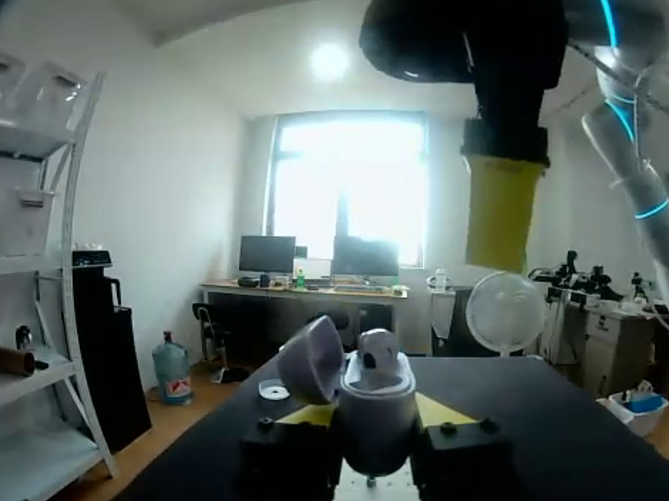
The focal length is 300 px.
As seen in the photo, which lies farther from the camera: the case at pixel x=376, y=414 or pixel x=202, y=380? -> Probably pixel x=202, y=380.
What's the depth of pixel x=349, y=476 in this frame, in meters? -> Depth: 0.258 m.
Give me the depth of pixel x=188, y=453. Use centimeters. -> It's about 28.3 cm away.
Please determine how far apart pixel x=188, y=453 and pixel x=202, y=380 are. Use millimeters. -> Roughly 2149 mm in a straight line.
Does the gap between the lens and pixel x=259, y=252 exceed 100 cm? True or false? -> true
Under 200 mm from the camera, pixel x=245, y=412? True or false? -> false
